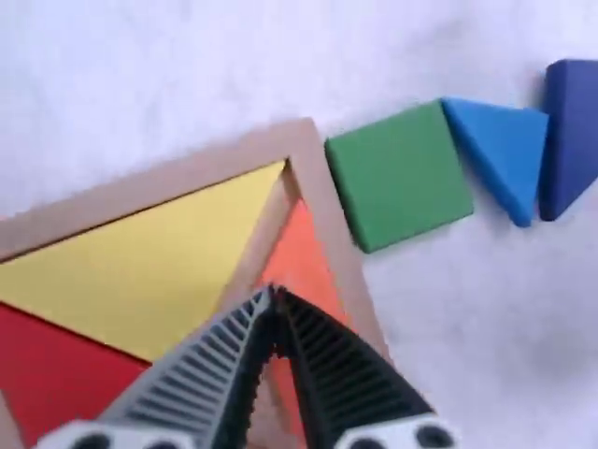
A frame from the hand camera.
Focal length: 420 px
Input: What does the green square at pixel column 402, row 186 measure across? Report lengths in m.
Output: Approximately 0.034 m.
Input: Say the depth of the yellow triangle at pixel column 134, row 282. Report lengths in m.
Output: Approximately 0.117 m.
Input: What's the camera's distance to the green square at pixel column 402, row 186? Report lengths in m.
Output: Approximately 0.119 m.
